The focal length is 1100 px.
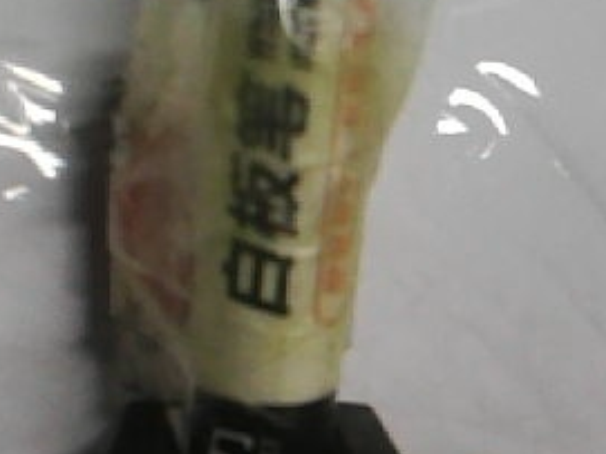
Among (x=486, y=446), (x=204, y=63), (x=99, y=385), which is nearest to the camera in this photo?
(x=204, y=63)

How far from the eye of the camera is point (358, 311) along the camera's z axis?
0.127m

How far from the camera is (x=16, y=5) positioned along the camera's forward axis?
106 mm

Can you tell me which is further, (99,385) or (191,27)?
(99,385)

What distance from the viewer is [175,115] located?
0.314 feet

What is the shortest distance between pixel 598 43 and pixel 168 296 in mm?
65

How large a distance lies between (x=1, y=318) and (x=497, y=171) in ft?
0.195

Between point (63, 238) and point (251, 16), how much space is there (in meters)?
0.037

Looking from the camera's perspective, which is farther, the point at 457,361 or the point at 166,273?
the point at 457,361

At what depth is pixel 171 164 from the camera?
97 millimetres

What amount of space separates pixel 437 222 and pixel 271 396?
43mm

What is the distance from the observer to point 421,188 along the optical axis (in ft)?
0.419

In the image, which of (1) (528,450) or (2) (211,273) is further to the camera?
(1) (528,450)

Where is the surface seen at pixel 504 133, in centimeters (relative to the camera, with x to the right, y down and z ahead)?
(2.4, -1.1, 13.1)

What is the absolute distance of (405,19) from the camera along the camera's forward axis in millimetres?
92

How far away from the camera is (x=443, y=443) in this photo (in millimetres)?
135

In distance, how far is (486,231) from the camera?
0.434 ft

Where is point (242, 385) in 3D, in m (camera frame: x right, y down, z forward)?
(-0.005, 0.013, 0.093)

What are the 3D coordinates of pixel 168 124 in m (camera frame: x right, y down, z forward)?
(-0.012, -0.009, 0.096)

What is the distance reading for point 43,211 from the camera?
111mm

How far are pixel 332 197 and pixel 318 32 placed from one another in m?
0.014

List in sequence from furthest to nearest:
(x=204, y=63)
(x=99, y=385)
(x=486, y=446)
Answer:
(x=486, y=446) → (x=99, y=385) → (x=204, y=63)
